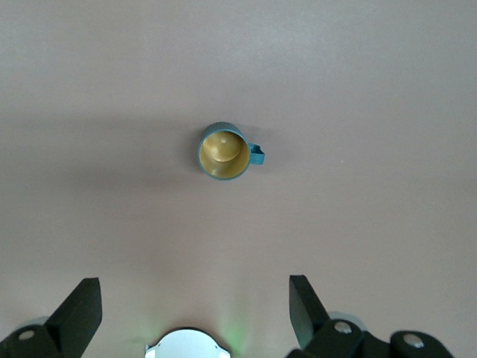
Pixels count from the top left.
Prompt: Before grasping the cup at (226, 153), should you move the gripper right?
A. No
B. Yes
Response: B

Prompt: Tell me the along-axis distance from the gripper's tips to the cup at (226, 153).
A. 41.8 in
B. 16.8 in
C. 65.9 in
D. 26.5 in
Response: B

